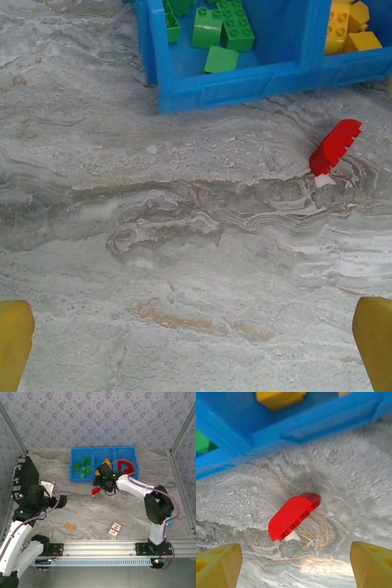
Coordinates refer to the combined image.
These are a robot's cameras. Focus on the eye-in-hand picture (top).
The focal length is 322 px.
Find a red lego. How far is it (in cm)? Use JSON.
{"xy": [334, 147], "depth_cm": 31.0}
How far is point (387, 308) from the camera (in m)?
0.079
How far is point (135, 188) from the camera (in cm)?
30.9
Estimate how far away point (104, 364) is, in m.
0.249
